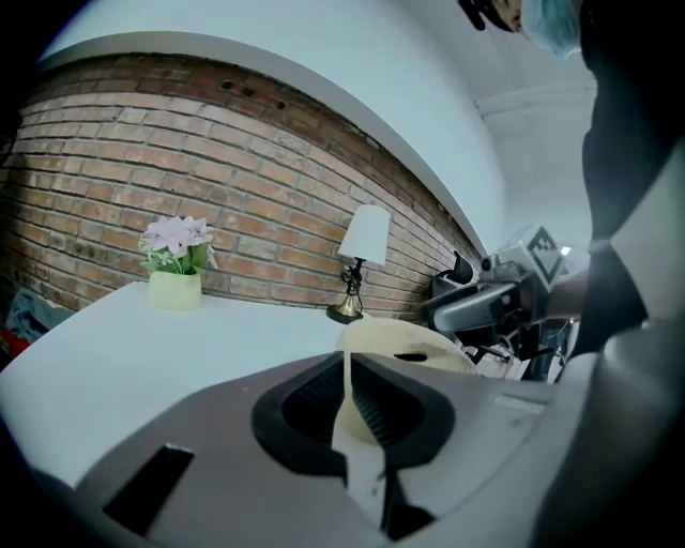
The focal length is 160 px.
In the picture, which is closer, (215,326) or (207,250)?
(215,326)

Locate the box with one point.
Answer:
(412, 344)

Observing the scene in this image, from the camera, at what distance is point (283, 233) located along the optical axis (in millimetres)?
474

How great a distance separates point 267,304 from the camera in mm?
478

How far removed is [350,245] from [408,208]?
18.44 inches

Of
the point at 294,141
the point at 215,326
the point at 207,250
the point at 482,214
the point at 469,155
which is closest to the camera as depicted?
the point at 215,326

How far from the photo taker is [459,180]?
74.8cm

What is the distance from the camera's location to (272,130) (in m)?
0.379

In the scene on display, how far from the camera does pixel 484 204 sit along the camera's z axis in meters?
1.083

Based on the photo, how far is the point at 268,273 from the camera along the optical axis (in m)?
0.473

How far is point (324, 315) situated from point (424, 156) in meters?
0.742

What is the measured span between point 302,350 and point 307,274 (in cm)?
28.5

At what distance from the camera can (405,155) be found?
56.4 centimetres

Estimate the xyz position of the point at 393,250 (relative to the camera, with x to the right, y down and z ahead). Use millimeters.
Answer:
(236, -105, 745)

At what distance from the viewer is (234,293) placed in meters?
0.428

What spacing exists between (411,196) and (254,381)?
0.903 m

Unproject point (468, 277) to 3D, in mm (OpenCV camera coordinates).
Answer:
(839, 32, 933)

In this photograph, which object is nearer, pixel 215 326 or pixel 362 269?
pixel 215 326
